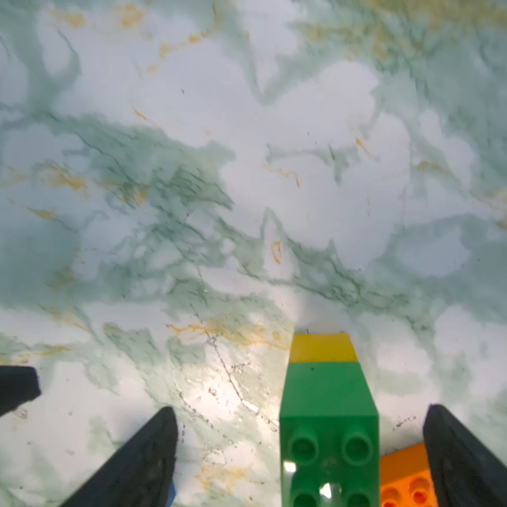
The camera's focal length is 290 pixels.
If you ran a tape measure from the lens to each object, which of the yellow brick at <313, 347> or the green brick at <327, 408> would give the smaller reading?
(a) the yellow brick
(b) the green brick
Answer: b
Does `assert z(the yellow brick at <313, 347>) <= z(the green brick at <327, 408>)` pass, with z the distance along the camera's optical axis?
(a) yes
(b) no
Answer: b
